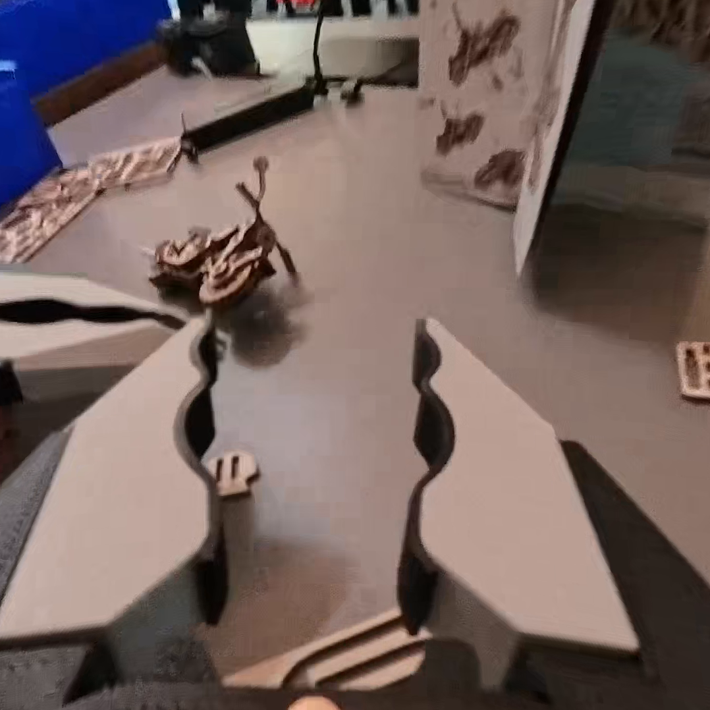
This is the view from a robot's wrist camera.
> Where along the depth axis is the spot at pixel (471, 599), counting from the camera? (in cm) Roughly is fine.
About 7 cm.
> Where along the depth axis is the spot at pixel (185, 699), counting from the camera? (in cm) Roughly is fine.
About 5 cm.
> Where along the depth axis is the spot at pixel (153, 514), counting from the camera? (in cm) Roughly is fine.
About 7 cm.
